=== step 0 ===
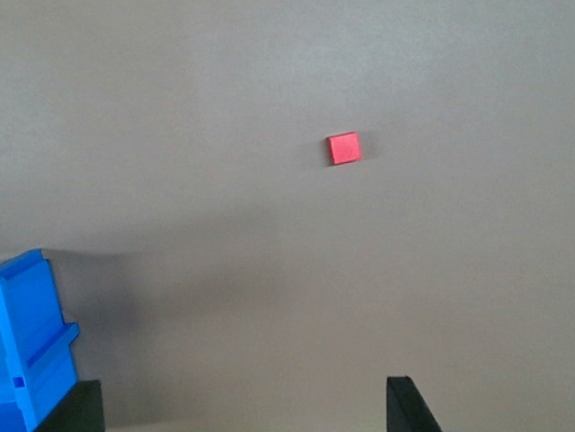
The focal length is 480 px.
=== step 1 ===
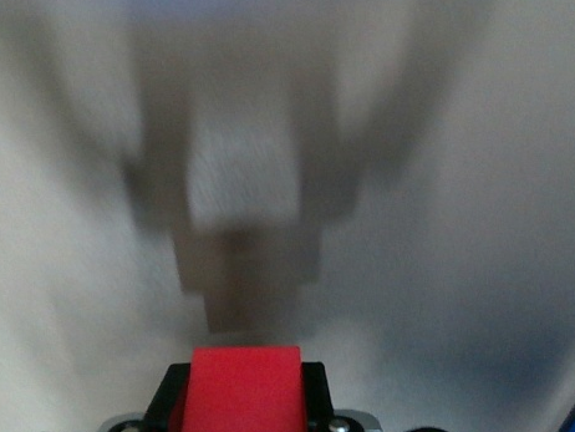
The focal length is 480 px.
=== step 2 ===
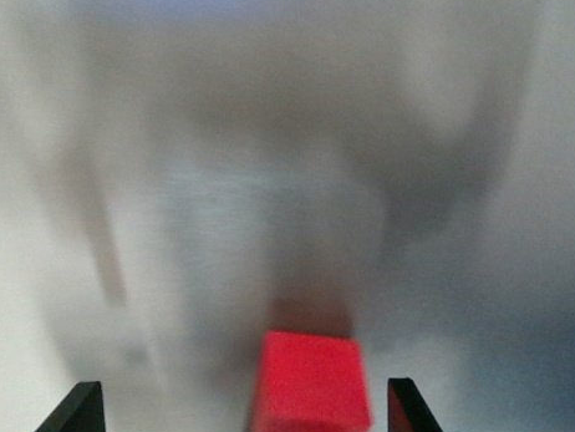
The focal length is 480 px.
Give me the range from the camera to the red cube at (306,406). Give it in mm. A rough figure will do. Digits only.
163
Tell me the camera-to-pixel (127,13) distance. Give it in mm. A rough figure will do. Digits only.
125
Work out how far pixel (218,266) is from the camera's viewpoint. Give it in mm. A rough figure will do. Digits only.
173
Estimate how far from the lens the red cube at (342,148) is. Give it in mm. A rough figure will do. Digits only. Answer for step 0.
628
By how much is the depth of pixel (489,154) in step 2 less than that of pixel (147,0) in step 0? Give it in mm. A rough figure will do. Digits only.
460
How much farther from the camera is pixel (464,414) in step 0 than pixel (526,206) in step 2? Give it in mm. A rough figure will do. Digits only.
563
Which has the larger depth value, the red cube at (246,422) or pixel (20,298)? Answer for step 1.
pixel (20,298)
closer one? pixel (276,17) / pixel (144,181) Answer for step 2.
pixel (276,17)
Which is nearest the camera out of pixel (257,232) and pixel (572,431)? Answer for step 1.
pixel (257,232)
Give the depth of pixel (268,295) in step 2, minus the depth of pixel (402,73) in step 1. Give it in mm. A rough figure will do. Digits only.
35
